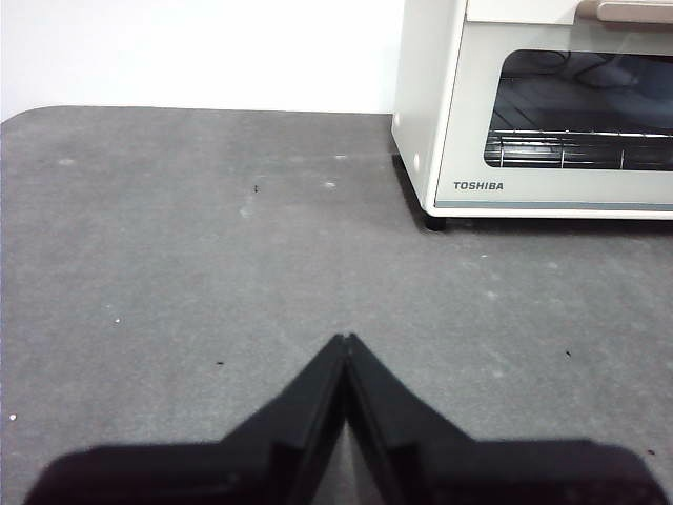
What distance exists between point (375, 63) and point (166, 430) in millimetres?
576

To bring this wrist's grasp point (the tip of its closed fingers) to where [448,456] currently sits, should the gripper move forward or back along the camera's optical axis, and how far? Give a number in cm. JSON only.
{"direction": "back", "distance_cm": 6.9}

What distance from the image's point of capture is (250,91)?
685mm

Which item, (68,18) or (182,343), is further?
(68,18)

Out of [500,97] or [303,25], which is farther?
[303,25]

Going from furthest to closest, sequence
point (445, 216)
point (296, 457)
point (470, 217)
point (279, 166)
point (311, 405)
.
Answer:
point (279, 166) > point (470, 217) > point (445, 216) > point (311, 405) > point (296, 457)

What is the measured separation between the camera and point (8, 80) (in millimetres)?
651

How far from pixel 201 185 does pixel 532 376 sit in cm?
35.3

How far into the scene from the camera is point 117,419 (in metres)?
0.248

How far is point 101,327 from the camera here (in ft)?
0.997

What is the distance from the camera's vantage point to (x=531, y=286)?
36.4cm

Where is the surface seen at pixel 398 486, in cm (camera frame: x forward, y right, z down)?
(6.6, 0.7, 3.2)

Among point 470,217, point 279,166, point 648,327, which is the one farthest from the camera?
point 279,166

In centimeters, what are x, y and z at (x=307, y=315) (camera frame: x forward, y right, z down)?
(32.4, -2.5, 4.2)

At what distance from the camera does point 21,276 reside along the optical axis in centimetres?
34.4

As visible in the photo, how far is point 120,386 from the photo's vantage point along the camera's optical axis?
0.872ft

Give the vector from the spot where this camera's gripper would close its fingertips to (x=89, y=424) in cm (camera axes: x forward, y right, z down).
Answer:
(12.1, -13.1, 5.8)

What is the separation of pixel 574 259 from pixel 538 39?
0.178 meters

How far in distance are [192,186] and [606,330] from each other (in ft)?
1.255

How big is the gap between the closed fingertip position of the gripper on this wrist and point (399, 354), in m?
0.180

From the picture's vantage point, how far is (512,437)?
25.0 cm

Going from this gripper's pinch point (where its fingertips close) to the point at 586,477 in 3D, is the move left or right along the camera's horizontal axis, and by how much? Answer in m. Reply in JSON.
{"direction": "right", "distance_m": 0.025}

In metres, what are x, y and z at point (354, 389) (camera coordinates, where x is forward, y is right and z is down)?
(0.101, 0.002, 0.029)

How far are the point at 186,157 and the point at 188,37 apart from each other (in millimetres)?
207

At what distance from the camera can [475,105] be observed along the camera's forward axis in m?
0.351

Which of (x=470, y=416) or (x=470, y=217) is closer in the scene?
(x=470, y=416)

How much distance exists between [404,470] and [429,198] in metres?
0.348
